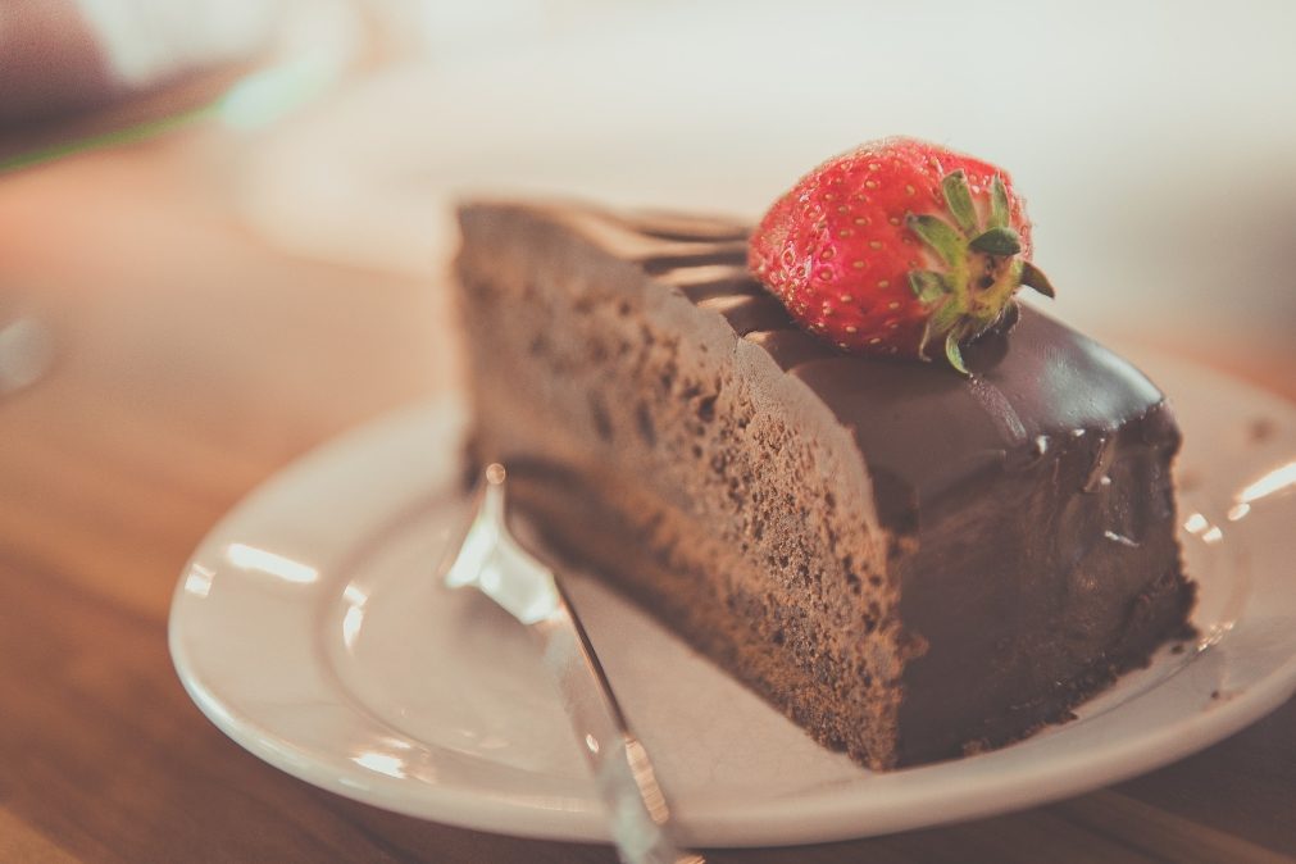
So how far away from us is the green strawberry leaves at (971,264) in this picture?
roughly 22.9 centimeters
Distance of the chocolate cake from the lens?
roughly 24.0 centimeters
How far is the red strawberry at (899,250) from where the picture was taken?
roughly 22.9 centimeters
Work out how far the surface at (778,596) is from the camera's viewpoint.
roughly 26.2 centimeters
